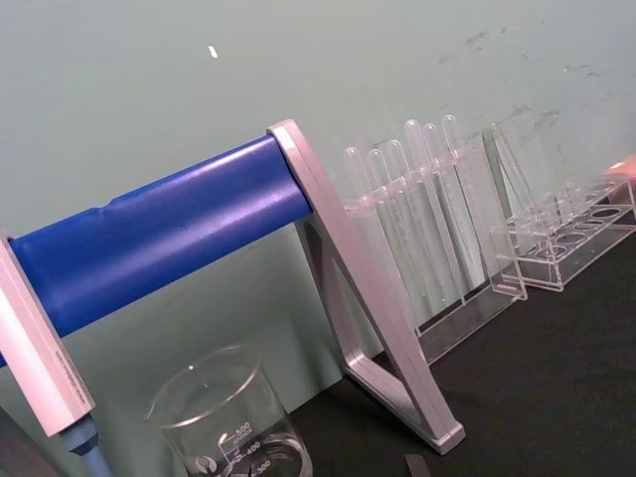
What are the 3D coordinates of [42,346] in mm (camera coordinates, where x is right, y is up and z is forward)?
(-148, -61, 207)

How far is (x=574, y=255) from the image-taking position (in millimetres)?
526

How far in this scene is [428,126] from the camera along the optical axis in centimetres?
52.3

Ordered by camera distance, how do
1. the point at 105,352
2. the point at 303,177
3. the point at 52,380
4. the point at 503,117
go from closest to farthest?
the point at 52,380 < the point at 303,177 < the point at 105,352 < the point at 503,117

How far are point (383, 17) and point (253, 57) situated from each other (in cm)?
18.4

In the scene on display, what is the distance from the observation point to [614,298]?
0.429 m

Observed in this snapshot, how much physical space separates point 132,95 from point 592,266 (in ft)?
1.881

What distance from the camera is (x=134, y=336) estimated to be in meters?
0.412

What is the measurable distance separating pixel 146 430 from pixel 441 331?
0.359 metres

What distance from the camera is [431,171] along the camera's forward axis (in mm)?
502

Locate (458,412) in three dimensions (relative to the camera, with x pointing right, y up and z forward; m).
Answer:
(0.133, -0.172, 0.371)

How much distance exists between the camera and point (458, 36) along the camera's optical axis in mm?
548

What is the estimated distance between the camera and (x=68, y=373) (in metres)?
0.213

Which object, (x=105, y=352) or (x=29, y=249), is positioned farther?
(x=105, y=352)

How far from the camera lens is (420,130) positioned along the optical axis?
0.510 m

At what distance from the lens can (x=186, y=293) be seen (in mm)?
429

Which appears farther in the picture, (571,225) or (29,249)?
(571,225)

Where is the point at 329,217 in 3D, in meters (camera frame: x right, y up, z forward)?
(0.007, 0.012, 0.299)

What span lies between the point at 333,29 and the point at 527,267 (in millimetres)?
407

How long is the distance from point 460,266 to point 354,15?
35.6 cm

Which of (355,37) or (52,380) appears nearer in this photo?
(52,380)

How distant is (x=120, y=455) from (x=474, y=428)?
36.2 centimetres

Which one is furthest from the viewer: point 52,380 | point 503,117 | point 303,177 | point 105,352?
point 503,117
